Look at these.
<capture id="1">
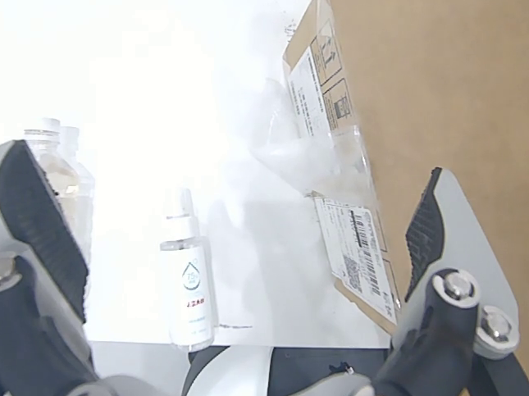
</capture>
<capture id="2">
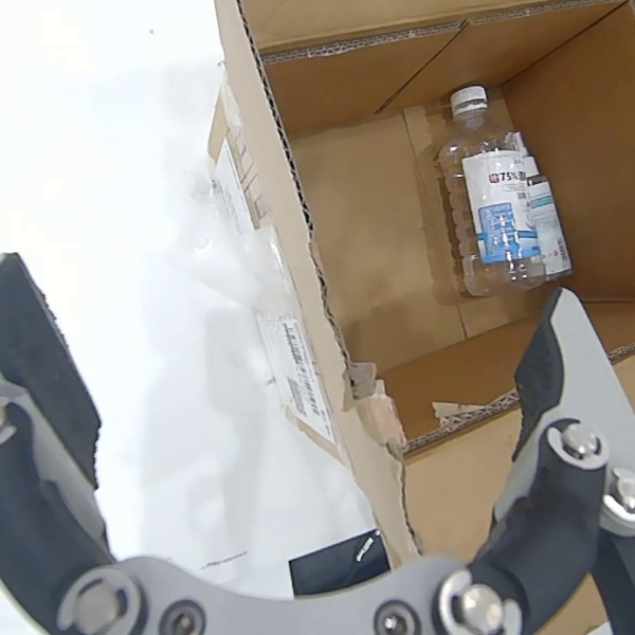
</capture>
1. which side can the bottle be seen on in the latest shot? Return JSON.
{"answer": "right"}
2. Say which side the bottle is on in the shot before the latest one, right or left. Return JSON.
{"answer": "left"}
